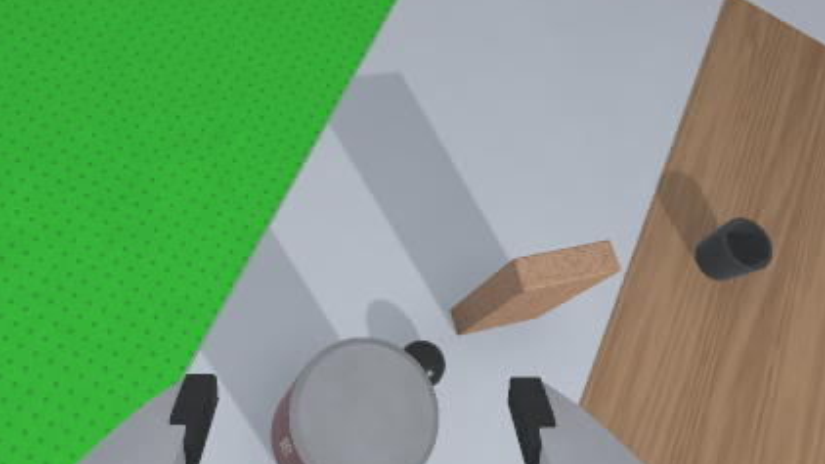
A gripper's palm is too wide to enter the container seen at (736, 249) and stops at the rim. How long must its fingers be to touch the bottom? 1 inch
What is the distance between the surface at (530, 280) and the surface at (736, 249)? 10 inches
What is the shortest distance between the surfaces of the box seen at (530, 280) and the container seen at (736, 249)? 6 inches
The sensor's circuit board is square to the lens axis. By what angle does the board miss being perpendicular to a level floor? 64°
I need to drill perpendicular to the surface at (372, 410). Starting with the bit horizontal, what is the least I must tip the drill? 90°
